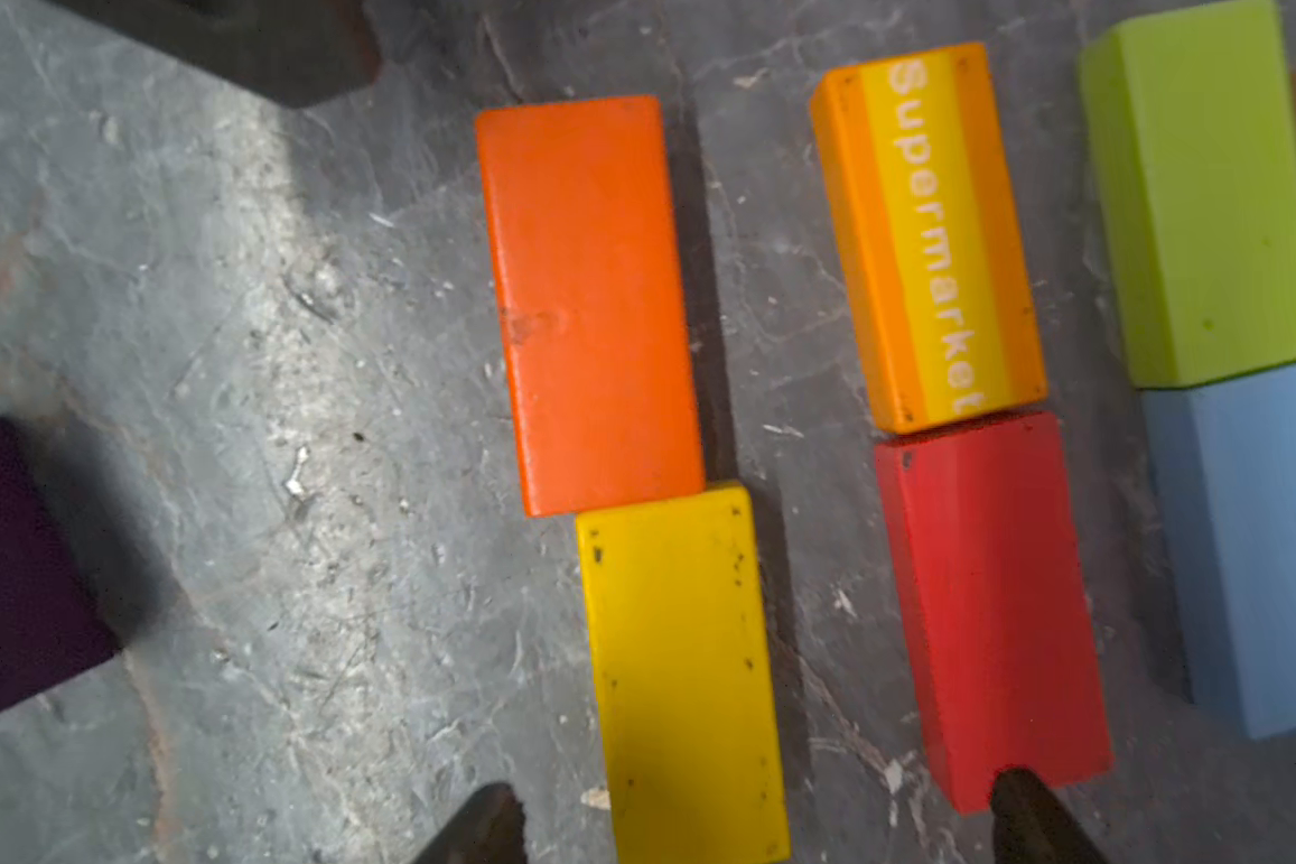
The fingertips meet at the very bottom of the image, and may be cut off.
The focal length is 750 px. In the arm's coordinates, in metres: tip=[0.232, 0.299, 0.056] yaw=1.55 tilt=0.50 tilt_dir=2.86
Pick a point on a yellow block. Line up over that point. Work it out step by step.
Yellow block: pixel (680, 690)
Where the gripper would land: (730, 756)
Offset right in the picture ~ -0.008 m
Offset up in the picture ~ 0.010 m
Picture right, in the arm's axes = (cos(yaw), sin(yaw)) = (cos(1.55), sin(1.55)) = (0.021, 1.000)
Picture up, in the arm's axes = (-sin(yaw), cos(yaw)) = (-1.000, 0.021)
Move = offset right * picture right + offset up * picture up = -0.008 * (0.021, 1.000) + 0.010 * (-1.000, 0.021) = (-0.010, -0.008) m
Target = tip + move = (0.232, 0.299) + (-0.010, -0.008) = (0.222, 0.291) m
Distance to move = sqrt((-0.010)**2 + (-0.008)**2) = 0.013 m
Lined up to begin with (within 0.02 m)? 0.013 < 0.02, so yes
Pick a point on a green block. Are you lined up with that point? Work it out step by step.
Green block: pixel (1202, 191)
Where the gripper would land: (730, 756)
Offset right in the picture ~ 0.081 m
Offset up in the picture ~ 0.089 m
Picture right, in the arm's axes = (cos(yaw), sin(yaw)) = (cos(1.55), sin(1.55)) = (0.021, 1.000)
Picture up, in the arm's axes = (-sin(yaw), cos(yaw)) = (-1.000, 0.021)
Move = offset right * picture right + offset up * picture up = 0.081 * (0.021, 1.000) + 0.089 * (-1.000, 0.021) = (-0.087, 0.083) m
Target = tip + move = (0.232, 0.299) + (-0.087, 0.083) = (0.145, 0.382) m
Distance to move = sqrt((-0.087)**2 + 0.083**2) = 0.120 m
Lined up (within 0.02 m)? 0.120 >= 0.02, so no
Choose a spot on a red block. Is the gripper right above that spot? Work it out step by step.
Red block: pixel (991, 607)
Where the gripper would land: (730, 756)
Offset right in the picture ~ 0.045 m
Offset up in the picture ~ 0.022 m
Picture right, in the arm's axes = (cos(yaw), sin(yaw)) = (cos(1.55), sin(1.55)) = (0.021, 1.000)
Picture up, in the arm's axes = (-sin(yaw), cos(yaw)) = (-1.000, 0.021)
Move = offset right * picture right + offset up * picture up = 0.045 * (0.021, 1.000) + 0.022 * (-1.000, 0.021) = (-0.021, 0.045) m
Target = tip + move = (0.232, 0.299) + (-0.021, 0.045) = (0.211, 0.344) m
Distance to move = sqrt((-0.021)**2 + 0.045**2) = 0.050 m
Lined up (within 0.02 m)? 0.050 >= 0.02, so no
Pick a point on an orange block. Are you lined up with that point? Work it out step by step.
Orange block: pixel (588, 305)
Where the gripper would land: (730, 756)
Offset right in the picture ~ -0.023 m
Offset up in the picture ~ 0.068 m
Picture right, in the arm's axes = (cos(yaw), sin(yaw)) = (cos(1.55), sin(1.55)) = (0.021, 1.000)
Picture up, in the arm's axes = (-sin(yaw), cos(yaw)) = (-1.000, 0.021)
Move = offset right * picture right + offset up * picture up = -0.023 * (0.021, 1.000) + 0.068 * (-1.000, 0.021) = (-0.068, -0.022) m
Target = tip + move = (0.232, 0.299) + (-0.068, -0.022) = (0.164, 0.277) m
Distance to move = sqrt((-0.068)**2 + (-0.022)**2) = 0.071 m
Lined up (within 0.02 m)? 0.071 >= 0.02, so no
